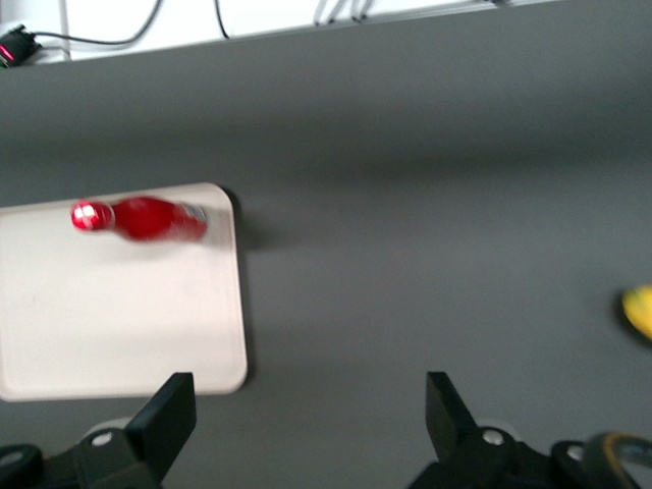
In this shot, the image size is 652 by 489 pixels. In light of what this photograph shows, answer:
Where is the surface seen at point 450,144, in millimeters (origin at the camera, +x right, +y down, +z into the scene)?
(144, -121, 468)

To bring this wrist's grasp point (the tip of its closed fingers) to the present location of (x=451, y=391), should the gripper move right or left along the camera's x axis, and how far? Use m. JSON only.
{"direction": "right", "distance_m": 0.047}

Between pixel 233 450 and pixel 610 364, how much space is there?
47.3 cm

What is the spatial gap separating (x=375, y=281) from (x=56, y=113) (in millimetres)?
481

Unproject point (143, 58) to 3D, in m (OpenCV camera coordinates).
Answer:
(-0.245, -0.244, 0.507)

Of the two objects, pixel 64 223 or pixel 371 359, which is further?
pixel 64 223

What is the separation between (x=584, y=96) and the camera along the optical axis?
0.450 meters

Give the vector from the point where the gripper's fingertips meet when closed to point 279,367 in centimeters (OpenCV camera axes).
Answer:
(-5.5, 10.2, 34.3)

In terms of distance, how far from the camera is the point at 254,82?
0.492 meters

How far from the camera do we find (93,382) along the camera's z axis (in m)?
0.528

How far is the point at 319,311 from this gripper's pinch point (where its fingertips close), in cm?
33.7

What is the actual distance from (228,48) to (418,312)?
0.407 metres

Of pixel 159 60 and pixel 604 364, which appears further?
pixel 159 60

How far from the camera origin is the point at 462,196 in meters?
0.468

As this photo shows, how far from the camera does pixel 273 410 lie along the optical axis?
0.500m

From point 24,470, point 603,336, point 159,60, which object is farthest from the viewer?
point 159,60

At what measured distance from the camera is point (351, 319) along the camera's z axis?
1.595ft

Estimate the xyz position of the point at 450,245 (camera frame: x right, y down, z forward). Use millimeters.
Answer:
(144, 0, 471)

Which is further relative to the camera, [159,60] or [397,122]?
[159,60]

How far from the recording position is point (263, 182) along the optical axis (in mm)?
495

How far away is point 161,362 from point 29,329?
0.199m

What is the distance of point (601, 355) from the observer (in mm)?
454

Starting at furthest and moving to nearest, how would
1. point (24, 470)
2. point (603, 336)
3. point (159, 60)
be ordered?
point (159, 60), point (603, 336), point (24, 470)

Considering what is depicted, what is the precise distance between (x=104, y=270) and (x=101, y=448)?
49.5cm

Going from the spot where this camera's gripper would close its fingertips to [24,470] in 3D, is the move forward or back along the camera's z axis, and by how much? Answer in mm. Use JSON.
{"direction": "back", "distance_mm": 64}

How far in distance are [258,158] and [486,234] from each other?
0.294 m

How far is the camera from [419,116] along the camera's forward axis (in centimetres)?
47.1
